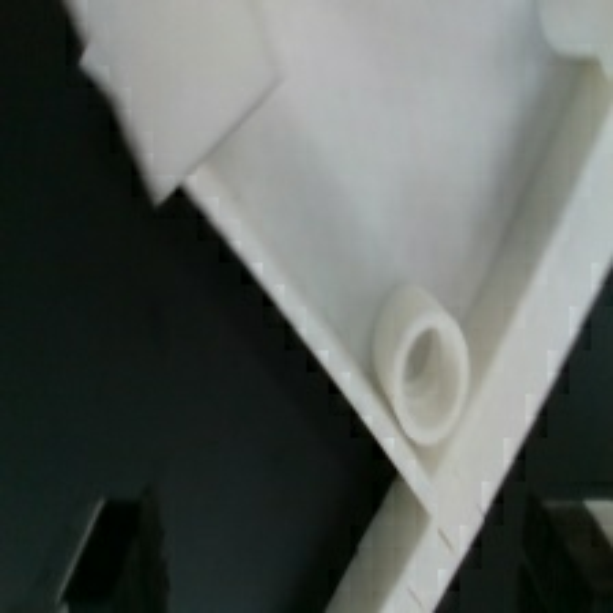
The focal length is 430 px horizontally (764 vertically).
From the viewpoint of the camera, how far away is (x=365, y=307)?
0.646 feet

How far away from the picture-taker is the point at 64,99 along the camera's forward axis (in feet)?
0.54

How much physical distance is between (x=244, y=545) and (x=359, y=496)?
0.06m

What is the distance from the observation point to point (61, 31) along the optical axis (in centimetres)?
15.9

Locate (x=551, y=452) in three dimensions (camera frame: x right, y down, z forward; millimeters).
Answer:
(129, 46, 233)

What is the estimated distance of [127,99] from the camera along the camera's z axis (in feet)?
0.29

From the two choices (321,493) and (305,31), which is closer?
(305,31)

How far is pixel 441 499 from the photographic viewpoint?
0.19 m

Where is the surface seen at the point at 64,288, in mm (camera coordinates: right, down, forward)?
(-99, -3, 174)

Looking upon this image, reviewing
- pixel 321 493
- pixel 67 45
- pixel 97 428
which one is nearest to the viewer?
pixel 67 45

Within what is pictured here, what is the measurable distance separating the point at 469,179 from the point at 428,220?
0.02 m

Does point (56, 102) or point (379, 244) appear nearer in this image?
point (56, 102)

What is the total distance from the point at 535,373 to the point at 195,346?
147mm

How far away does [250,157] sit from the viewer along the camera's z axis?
177 mm

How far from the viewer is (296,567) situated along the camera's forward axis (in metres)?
0.21

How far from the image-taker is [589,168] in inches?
7.08

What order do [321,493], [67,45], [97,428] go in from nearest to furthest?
1. [67,45]
2. [97,428]
3. [321,493]

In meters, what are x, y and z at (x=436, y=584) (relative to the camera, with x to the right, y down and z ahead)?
(0.057, 0.072, 0.196)

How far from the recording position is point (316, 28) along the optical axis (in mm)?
174

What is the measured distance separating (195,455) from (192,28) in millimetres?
132

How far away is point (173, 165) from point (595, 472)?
0.25 metres

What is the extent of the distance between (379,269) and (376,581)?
8.1 cm

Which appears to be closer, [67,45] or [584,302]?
[67,45]
